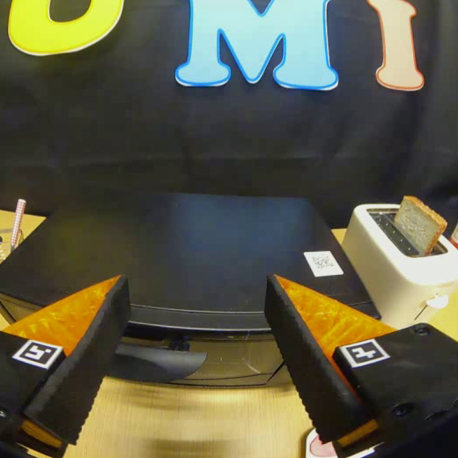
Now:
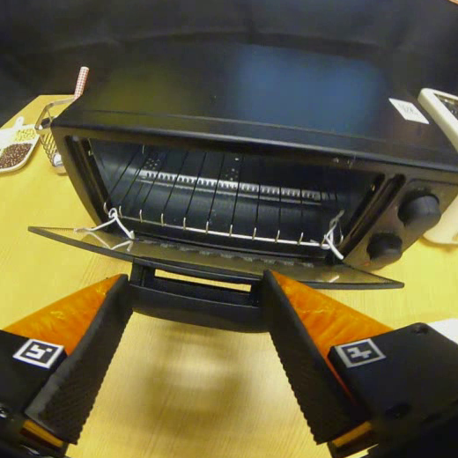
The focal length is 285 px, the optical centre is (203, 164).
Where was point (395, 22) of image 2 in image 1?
[332, 127]
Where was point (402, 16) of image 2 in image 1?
[339, 118]
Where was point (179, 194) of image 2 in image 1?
hidden
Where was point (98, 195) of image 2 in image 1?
hidden
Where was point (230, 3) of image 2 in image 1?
[164, 128]
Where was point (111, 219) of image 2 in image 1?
hidden
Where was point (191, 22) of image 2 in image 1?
[128, 147]
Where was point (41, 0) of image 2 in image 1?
out of view
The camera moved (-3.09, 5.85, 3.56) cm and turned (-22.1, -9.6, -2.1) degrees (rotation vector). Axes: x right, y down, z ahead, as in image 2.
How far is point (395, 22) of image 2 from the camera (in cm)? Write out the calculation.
In image 1: (332, 127)
Lens distortion: too large to triangulate
Depth by eye ≈ 40.8 cm
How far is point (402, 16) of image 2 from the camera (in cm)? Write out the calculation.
In image 1: (339, 118)
Lens distortion: too large to triangulate
Depth by eye ≈ 39.3 cm
